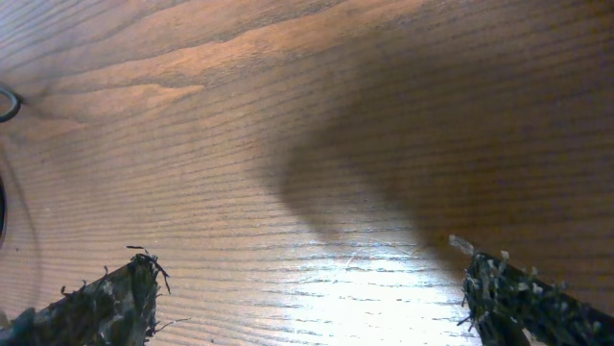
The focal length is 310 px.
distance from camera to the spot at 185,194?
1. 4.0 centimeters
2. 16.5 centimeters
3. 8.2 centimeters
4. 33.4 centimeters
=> 2
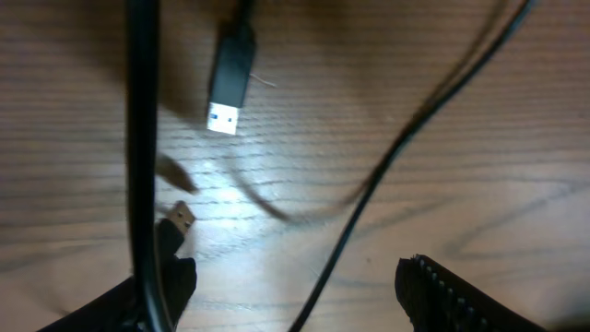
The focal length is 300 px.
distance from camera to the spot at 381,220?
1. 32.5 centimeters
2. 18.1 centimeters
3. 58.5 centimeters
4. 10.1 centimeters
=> 2
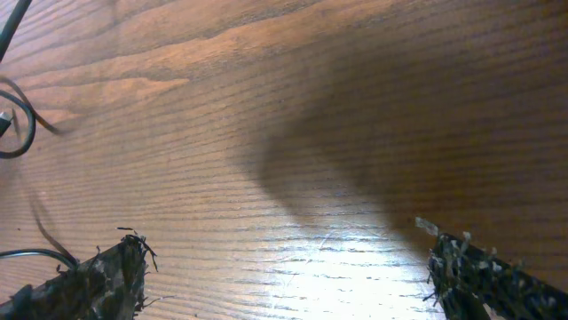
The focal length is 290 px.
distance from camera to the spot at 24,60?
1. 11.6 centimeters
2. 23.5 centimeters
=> 2
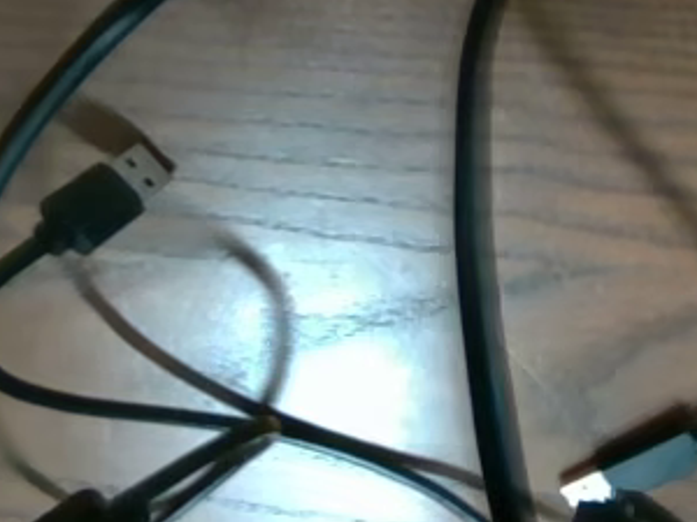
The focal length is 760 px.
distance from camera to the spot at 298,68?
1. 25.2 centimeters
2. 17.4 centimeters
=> 2
